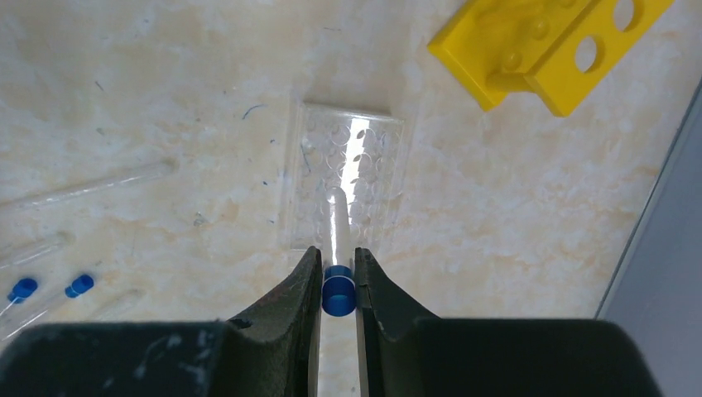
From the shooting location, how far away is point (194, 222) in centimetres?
29.3

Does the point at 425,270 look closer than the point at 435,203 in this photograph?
No

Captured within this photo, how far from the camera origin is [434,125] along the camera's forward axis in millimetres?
308

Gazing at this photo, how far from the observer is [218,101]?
267 millimetres

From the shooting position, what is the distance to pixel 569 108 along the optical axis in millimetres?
226

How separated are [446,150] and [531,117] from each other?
87mm

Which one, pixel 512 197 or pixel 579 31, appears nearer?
pixel 579 31

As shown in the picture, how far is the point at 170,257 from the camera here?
11.76 inches

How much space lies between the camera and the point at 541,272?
0.390m

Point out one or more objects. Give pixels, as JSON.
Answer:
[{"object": "flat clear dimpled tray", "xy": [314, 149]}, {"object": "thin clear tube", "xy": [334, 223]}]

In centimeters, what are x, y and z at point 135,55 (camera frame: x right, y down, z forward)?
(-15.0, -10.1, 24.6)

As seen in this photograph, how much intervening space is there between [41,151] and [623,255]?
567 millimetres

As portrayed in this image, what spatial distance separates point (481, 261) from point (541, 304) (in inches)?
4.27

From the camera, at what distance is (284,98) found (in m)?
0.276

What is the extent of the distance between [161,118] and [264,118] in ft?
0.245

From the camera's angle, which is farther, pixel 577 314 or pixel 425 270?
pixel 577 314

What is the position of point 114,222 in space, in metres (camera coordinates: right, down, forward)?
(-0.187, 0.017, 0.280)

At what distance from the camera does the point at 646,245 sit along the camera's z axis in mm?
411
